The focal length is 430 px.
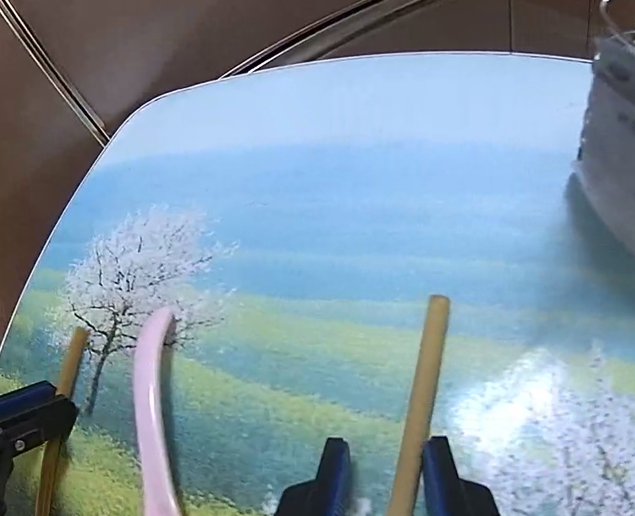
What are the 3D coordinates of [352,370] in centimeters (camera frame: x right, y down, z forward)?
(1.2, 3.8, 14.0)

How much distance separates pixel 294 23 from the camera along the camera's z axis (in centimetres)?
38.3

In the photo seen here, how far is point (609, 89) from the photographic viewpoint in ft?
0.331

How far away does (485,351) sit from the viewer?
12.8cm

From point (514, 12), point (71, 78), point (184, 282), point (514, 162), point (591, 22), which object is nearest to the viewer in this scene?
point (514, 162)

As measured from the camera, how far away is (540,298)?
13.2 cm

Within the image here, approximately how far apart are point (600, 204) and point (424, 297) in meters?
0.074

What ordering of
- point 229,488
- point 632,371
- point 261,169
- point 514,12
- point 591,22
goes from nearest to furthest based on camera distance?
1. point 632,371
2. point 229,488
3. point 261,169
4. point 514,12
5. point 591,22

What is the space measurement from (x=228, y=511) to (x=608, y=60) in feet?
0.634

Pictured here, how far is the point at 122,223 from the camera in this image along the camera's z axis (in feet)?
0.783

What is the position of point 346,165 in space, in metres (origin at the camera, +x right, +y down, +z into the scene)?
(0.013, -0.044, 0.199)

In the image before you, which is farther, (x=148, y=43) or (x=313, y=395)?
(x=148, y=43)

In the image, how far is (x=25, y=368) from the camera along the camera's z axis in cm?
20.6

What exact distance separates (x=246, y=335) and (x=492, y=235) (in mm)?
103

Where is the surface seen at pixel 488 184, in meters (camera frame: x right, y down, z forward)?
(0.071, -0.033, 0.167)

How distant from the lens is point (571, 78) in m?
0.195

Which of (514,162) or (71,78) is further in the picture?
(71,78)

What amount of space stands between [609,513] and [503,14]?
2.144ft

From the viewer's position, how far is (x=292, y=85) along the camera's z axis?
262mm

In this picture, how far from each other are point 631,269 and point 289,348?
13.2cm

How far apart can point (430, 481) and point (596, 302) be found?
8.7cm

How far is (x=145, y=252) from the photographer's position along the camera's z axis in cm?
21.5
